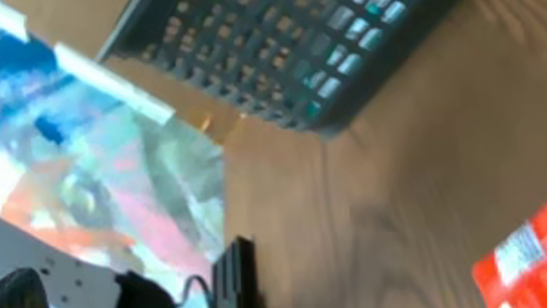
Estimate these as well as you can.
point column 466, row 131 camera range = 493 mm
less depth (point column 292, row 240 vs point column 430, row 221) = point column 430, row 221
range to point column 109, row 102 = 1059 mm
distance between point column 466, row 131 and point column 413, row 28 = 171 mm
